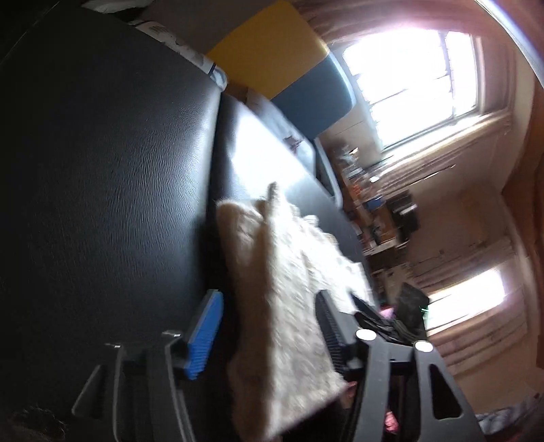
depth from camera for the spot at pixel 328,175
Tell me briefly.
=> About 3.2 feet from the camera.
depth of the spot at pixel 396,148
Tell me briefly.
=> 5.1 feet or so.
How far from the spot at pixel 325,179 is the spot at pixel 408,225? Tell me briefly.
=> Around 7.2 feet, point to point.
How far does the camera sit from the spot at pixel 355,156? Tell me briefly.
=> Roughly 5.0 feet.
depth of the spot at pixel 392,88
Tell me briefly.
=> Maybe 3.5 feet.
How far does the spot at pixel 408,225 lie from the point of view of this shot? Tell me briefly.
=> About 7.9 feet.
